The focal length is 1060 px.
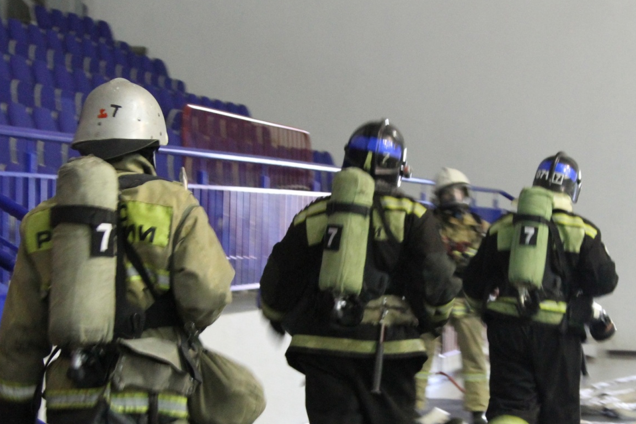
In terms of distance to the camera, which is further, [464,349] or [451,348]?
[451,348]

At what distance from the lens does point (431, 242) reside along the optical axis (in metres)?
4.02

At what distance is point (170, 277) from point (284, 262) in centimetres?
137

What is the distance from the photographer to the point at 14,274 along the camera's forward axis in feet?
9.24

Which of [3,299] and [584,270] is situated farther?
[584,270]

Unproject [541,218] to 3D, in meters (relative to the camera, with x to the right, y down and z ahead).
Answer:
(1.01, 0.03, 4.74)

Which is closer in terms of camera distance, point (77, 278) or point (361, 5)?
point (77, 278)

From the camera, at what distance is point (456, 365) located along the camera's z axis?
1052cm

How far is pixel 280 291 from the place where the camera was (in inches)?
163

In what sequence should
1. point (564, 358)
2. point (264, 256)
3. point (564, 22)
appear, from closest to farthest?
point (564, 358) → point (264, 256) → point (564, 22)

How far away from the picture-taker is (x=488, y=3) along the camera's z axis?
42.6 ft

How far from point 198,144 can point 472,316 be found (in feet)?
11.8

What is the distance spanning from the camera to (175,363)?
9.05 feet

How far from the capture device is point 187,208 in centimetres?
283

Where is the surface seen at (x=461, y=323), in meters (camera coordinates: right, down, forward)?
(1.02, 0.79, 7.42)

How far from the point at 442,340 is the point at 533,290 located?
5.55 m

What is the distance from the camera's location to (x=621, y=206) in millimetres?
12506

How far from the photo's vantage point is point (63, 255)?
2.63 metres

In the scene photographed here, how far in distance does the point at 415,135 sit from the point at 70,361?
35.3 ft

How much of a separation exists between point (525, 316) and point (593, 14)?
342 inches

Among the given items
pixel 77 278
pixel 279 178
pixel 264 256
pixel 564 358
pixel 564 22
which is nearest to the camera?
pixel 77 278

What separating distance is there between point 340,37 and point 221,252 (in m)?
10.9

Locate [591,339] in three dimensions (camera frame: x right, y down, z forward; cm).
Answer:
(329, 154, 1252)
